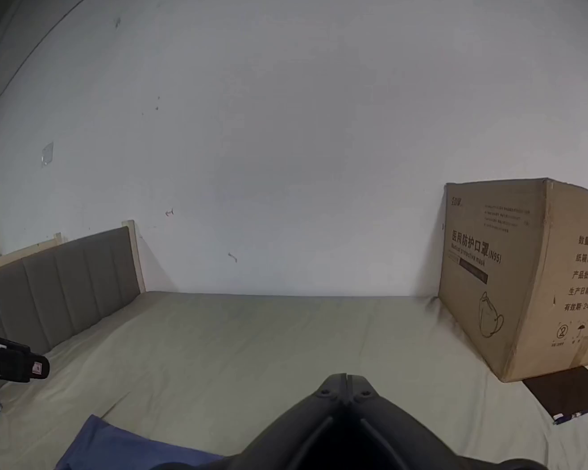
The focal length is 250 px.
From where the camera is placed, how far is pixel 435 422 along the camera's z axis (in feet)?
1.107

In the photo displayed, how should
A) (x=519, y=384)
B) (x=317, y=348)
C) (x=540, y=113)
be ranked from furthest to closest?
(x=540, y=113), (x=317, y=348), (x=519, y=384)

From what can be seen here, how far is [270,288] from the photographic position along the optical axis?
44.39 inches

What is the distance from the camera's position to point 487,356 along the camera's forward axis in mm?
488

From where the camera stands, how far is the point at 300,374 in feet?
1.815

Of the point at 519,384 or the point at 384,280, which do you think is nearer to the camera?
the point at 519,384

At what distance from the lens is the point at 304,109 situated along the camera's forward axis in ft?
3.234

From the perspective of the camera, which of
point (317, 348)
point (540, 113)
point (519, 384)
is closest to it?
point (519, 384)

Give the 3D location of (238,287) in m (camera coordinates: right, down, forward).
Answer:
(-0.263, 0.236, 1.158)

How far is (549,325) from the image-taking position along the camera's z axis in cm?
34.3

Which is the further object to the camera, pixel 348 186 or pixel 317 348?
pixel 348 186

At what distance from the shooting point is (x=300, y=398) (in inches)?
18.42

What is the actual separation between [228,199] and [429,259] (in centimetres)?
91.1

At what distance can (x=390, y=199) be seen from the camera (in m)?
0.971

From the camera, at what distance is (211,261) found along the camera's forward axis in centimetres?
116.6

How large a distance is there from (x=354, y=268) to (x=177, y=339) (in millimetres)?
738

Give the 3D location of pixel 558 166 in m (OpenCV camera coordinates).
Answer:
(1.237, -0.408, 0.741)

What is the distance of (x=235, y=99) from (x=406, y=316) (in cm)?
113.8

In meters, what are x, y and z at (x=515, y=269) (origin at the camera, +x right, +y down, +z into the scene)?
(0.504, 0.064, 0.426)

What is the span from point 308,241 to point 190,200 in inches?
22.94

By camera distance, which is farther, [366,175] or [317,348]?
[366,175]

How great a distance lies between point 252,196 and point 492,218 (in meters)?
0.896

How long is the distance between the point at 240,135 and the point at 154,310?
0.828m
